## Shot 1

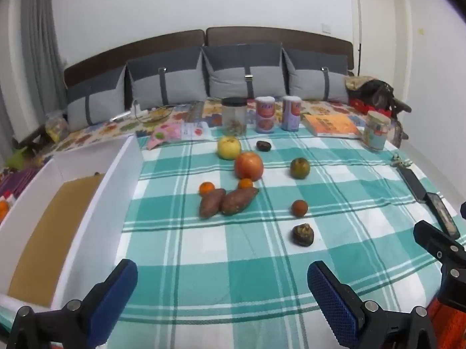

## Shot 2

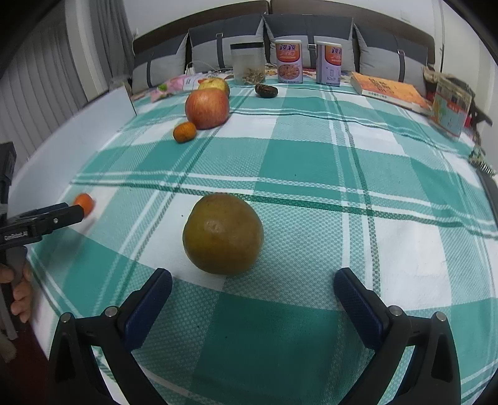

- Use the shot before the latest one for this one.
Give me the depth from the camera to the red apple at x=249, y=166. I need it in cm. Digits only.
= 43.6
